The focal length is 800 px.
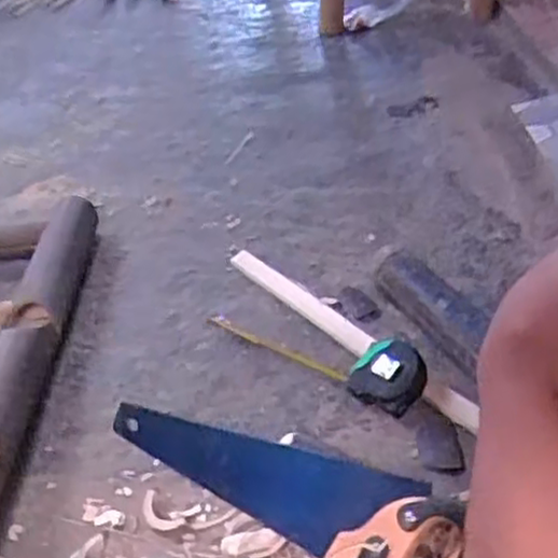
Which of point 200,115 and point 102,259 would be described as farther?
point 200,115

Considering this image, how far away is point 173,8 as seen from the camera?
197.2 cm

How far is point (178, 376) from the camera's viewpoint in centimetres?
98.7

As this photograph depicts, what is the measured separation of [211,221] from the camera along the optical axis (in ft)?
4.19

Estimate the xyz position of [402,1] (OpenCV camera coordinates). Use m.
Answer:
(0.336, -0.753, 2.176)

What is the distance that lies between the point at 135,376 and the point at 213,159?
577 millimetres

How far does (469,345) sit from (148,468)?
14.90 inches

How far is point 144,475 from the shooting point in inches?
34.16

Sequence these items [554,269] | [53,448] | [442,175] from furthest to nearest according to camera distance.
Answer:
[442,175]
[53,448]
[554,269]

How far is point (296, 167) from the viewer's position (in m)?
1.41

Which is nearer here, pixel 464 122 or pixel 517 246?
pixel 517 246

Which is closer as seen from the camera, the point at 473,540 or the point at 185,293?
the point at 473,540

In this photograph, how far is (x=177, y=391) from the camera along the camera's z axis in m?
0.97

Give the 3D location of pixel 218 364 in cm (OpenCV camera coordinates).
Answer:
(-7.5, 10.7, 99.4)

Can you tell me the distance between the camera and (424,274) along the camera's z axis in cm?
104.4

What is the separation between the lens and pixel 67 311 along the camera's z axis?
42.58 inches

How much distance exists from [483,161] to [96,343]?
72.3cm

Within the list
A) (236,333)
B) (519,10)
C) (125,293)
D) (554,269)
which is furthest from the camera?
(519,10)

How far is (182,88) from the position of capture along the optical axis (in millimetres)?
1635

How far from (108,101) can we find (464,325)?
1.03 m

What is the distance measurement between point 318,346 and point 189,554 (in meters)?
0.33

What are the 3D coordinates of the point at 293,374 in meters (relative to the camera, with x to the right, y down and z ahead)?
(0.018, 0.115, 0.956)

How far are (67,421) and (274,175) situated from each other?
613 mm
